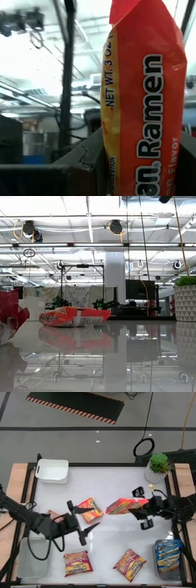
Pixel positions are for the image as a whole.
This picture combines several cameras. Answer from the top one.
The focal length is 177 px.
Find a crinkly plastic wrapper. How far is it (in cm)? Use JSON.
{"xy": [142, 103], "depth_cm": 6.8}
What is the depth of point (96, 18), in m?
2.680
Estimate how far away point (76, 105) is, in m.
5.324
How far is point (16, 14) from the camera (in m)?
2.481
